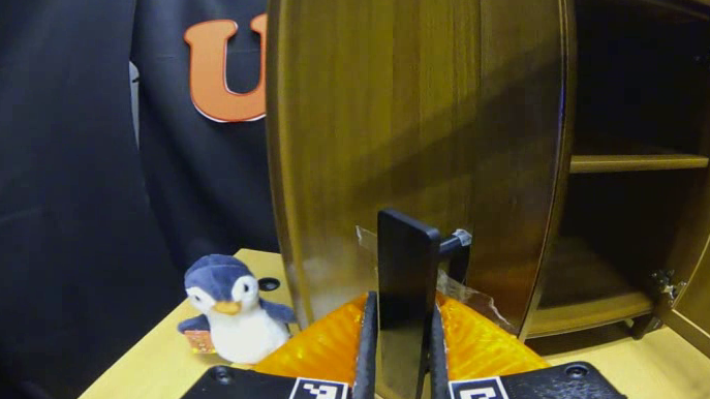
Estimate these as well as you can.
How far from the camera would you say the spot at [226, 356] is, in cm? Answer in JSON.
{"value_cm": 43.0}
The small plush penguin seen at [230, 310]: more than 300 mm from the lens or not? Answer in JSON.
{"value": true}
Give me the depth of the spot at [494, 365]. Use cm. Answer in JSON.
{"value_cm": 8.2}
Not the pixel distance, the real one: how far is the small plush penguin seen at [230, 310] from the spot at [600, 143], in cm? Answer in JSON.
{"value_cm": 55.6}
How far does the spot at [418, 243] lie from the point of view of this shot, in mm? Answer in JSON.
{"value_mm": 112}
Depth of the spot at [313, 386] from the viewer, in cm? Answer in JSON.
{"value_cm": 7.5}
